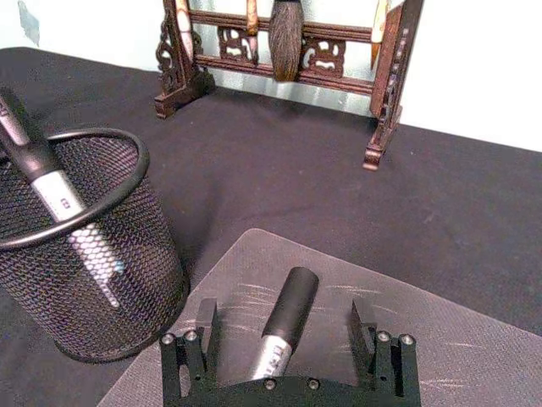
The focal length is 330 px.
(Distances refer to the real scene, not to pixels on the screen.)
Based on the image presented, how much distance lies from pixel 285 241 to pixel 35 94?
0.453m

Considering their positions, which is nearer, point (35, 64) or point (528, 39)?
point (528, 39)

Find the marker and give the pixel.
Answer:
(284, 326)

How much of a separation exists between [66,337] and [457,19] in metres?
0.374

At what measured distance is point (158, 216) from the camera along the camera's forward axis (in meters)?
0.174

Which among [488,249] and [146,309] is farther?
[488,249]

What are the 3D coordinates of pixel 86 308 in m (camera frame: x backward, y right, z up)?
(-0.153, -0.084, -0.048)

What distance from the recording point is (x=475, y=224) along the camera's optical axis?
0.247m

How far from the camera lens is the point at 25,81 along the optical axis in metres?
0.513

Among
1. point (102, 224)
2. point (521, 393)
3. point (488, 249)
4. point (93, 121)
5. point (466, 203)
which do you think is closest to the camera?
point (102, 224)

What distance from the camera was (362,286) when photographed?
8.26 inches

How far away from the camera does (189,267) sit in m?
0.228

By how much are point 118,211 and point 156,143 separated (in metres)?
0.233

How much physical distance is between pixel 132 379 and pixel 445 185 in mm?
270

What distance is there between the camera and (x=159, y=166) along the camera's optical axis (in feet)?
1.056

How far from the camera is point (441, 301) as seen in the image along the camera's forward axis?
0.654 ft

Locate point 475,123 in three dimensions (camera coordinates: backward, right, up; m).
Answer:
(-0.332, 0.207, 0.080)

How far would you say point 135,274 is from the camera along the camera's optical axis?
16.2 centimetres
